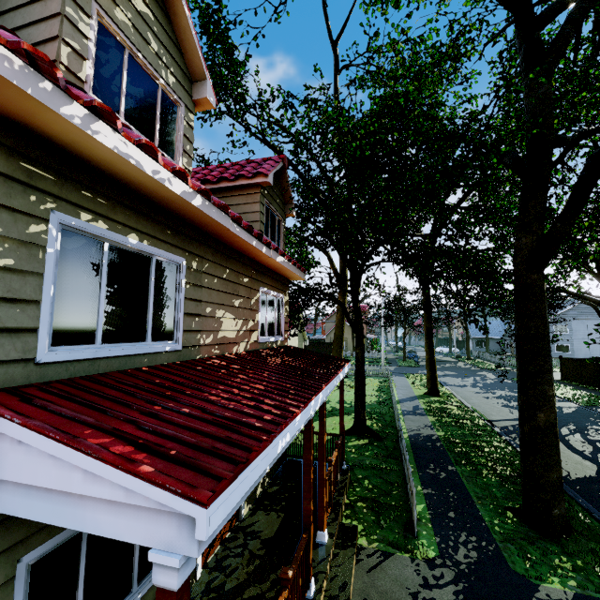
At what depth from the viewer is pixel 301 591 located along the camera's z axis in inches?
168

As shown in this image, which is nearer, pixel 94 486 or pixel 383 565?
pixel 94 486

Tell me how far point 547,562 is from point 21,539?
8543mm

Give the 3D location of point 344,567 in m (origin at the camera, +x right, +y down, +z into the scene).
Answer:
(0.79, 4.78, 5.36)

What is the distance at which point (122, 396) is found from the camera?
2.77 m

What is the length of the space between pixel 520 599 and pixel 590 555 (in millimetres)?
2453

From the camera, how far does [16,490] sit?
197 centimetres

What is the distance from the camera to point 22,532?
252 cm

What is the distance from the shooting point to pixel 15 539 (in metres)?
2.46

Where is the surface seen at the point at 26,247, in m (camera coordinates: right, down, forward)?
(-2.36, -0.45, 2.59)

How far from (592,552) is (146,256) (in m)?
10.2

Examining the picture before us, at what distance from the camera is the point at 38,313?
2.67 metres

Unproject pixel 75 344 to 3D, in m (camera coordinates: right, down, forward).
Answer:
(-2.27, 0.45, 3.04)

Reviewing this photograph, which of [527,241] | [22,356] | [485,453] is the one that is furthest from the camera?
[485,453]

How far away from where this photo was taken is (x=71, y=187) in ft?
9.77

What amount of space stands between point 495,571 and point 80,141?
9170 millimetres

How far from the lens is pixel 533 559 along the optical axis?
6.01 m

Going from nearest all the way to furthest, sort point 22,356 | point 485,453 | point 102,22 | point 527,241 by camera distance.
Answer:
1. point 22,356
2. point 102,22
3. point 527,241
4. point 485,453

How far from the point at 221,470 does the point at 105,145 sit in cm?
298

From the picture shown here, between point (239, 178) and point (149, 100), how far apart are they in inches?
148

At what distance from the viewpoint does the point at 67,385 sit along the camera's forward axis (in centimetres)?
273

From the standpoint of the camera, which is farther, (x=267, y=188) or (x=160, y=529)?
(x=267, y=188)

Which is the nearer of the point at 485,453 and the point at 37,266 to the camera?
the point at 37,266
